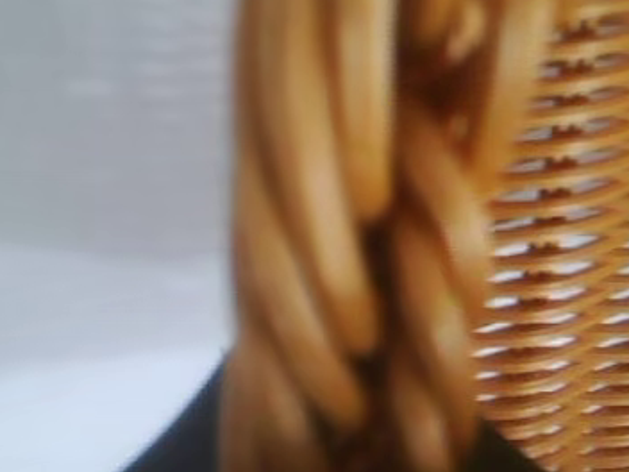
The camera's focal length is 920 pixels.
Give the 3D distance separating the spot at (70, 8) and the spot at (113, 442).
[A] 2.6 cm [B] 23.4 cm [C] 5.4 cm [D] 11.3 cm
[D] 11.3 cm
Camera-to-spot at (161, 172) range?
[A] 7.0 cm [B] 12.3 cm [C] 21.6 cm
[C] 21.6 cm
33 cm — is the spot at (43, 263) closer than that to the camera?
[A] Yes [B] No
[A] Yes
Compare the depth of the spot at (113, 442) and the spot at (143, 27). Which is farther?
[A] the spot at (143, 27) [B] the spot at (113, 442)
[B] the spot at (113, 442)
